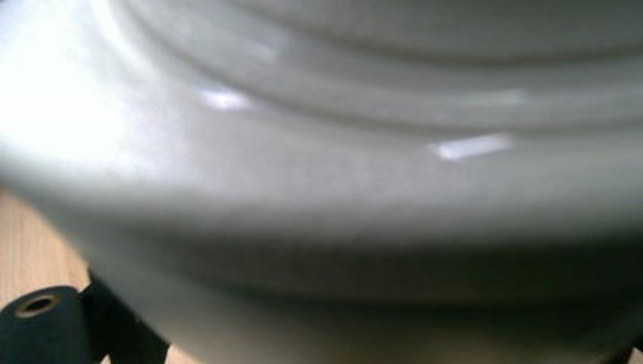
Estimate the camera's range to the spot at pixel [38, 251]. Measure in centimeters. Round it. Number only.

22

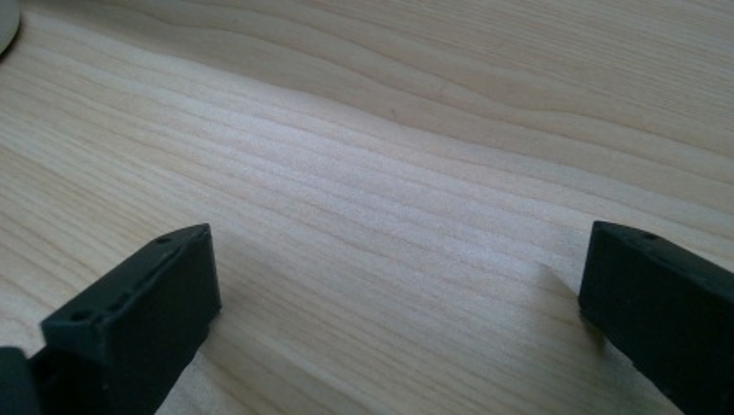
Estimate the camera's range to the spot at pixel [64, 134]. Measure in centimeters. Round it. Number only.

12

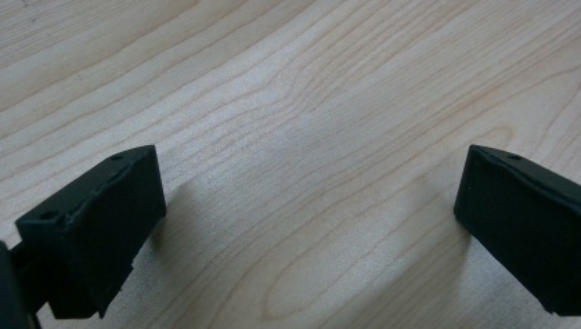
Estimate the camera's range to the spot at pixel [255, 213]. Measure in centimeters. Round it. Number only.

10

